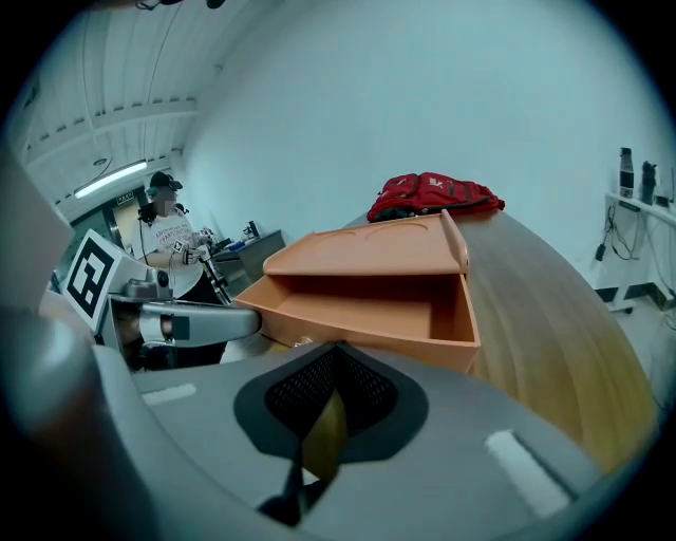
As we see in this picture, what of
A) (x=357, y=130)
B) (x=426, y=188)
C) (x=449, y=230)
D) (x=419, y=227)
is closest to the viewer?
(x=449, y=230)

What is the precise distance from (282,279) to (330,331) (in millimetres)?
147

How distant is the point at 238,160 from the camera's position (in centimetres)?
123.3

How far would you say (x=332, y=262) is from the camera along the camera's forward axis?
0.534 feet

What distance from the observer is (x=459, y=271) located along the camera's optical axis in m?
0.099

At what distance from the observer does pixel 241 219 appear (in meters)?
1.658

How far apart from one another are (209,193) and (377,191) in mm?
2345

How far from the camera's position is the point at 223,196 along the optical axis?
1.634 metres

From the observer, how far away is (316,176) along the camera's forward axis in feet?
3.246

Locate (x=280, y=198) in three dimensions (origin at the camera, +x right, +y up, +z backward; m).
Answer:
(-0.488, 0.571, -1.227)

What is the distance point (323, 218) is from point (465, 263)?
111.1 cm

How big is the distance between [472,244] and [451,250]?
202 millimetres

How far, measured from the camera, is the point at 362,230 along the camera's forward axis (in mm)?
231

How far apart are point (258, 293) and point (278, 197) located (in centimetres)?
126.4

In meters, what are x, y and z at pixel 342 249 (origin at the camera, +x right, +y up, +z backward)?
(0.004, 0.020, -0.185)

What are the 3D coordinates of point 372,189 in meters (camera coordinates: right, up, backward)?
(0.194, 0.450, -0.869)

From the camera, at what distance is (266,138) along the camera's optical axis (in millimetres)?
990

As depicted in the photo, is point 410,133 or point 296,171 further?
point 296,171

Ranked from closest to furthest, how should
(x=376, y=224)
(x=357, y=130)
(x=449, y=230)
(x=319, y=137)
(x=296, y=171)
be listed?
(x=449, y=230)
(x=376, y=224)
(x=357, y=130)
(x=319, y=137)
(x=296, y=171)

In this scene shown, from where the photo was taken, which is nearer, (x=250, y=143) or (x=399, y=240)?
(x=399, y=240)

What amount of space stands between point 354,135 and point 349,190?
0.325 meters

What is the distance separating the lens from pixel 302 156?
0.952m
